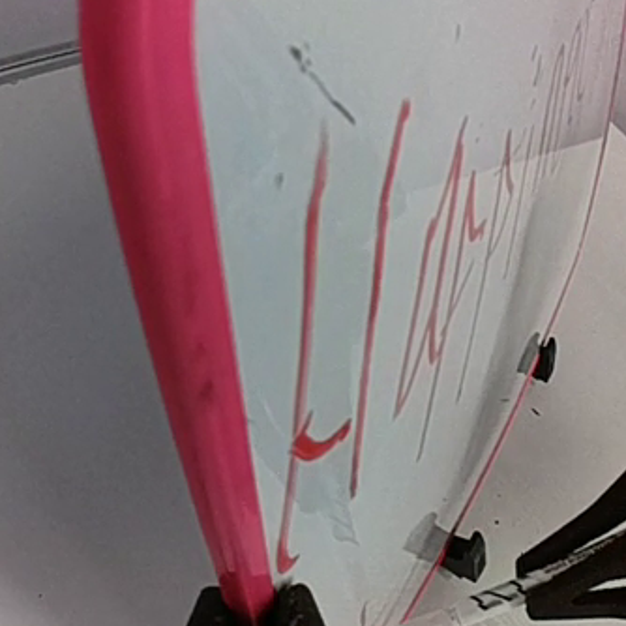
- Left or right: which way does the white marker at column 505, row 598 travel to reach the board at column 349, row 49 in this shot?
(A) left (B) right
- A
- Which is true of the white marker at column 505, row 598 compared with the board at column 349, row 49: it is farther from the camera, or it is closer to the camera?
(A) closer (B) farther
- B
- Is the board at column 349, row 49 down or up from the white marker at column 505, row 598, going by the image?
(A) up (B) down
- A
